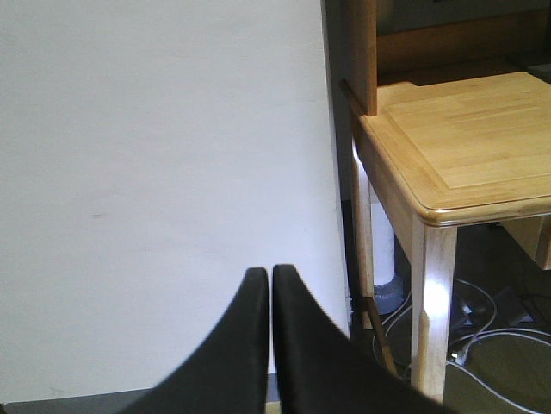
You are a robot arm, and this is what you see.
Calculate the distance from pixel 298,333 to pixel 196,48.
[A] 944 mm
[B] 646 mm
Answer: [B]
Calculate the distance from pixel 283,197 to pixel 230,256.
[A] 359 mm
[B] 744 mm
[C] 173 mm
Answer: [C]
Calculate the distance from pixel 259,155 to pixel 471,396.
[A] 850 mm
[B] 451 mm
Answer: [A]
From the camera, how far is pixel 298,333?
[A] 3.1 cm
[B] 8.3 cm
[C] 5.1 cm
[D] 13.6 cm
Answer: [B]
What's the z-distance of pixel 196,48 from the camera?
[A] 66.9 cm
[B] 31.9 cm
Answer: [A]
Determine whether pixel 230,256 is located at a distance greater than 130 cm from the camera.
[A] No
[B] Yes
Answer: [A]
